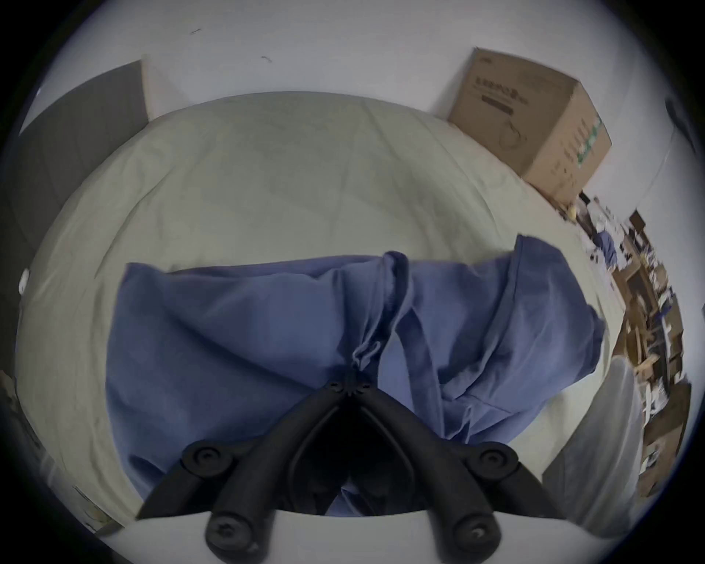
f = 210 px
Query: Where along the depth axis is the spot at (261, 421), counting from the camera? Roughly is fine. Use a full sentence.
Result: The spot at (261, 421) lies at roughly 93 millimetres from the camera.
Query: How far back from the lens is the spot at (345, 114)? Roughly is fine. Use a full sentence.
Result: From the viewpoint of this photo, the spot at (345, 114) is 409 millimetres away.
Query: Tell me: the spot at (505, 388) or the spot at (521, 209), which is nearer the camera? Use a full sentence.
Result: Comparing how far the spot at (505, 388) and the spot at (521, 209) are from the camera, the nearer is the spot at (505, 388).
